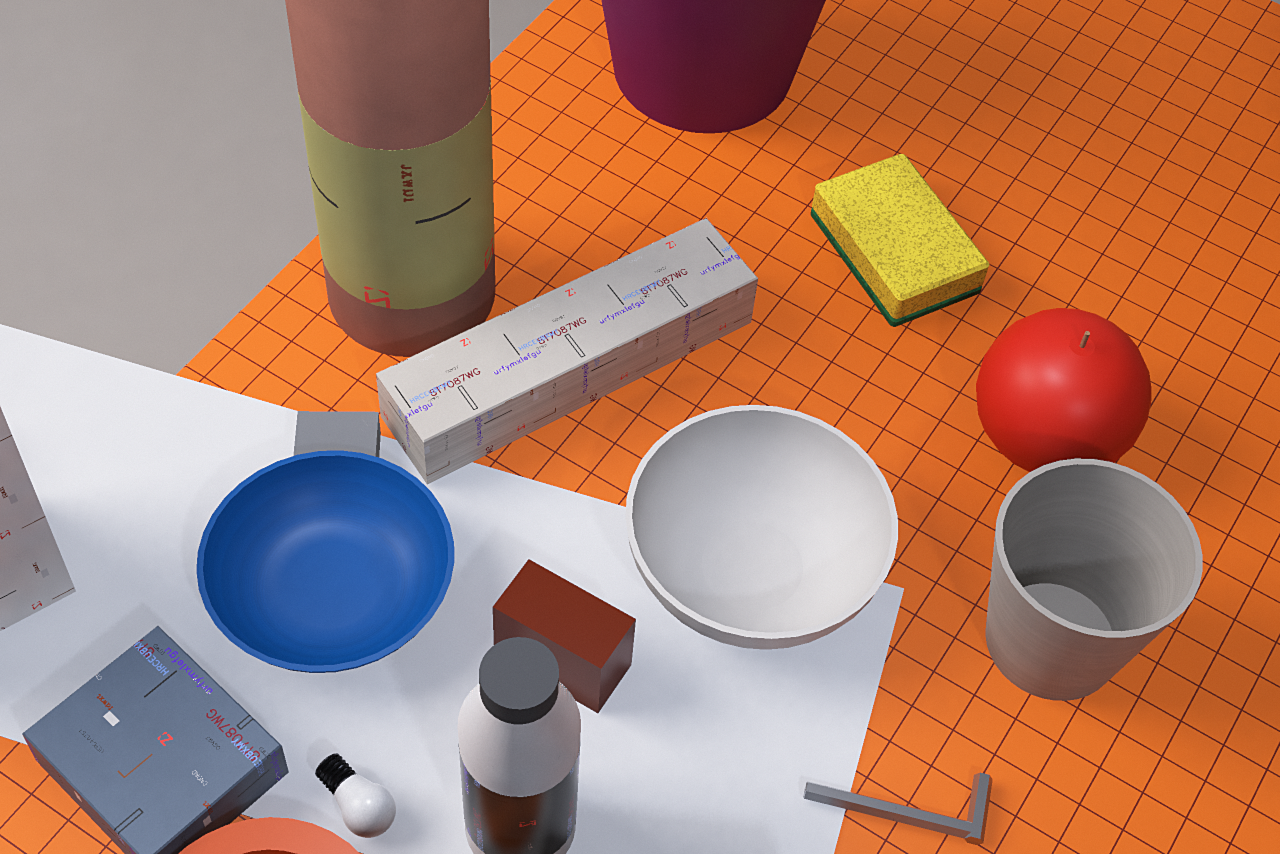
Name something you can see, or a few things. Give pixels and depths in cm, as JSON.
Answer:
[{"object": "bottle", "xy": [519, 753], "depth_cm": 70.9}, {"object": "bowl", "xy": [325, 561], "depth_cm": 88.0}]

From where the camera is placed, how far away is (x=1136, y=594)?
33.79 inches

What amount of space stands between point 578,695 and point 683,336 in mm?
203

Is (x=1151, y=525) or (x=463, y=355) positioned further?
(x=463, y=355)

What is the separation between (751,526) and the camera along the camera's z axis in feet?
2.96

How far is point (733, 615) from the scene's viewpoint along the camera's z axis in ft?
2.87

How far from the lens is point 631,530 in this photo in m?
0.85

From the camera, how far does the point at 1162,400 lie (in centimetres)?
96.4

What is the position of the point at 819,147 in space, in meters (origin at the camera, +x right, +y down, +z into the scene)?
(0.102, -0.158, 1.052)

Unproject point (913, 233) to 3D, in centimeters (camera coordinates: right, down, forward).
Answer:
(14.5, -10.3, 98.6)

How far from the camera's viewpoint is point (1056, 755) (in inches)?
33.35

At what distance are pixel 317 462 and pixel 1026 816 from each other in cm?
36.6

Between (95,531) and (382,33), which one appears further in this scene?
(95,531)

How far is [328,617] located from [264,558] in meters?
0.04

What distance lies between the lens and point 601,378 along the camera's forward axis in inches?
36.66

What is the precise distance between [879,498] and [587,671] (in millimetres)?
163

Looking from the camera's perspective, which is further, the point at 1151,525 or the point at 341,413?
the point at 341,413

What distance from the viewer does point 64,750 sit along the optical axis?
79.3 centimetres
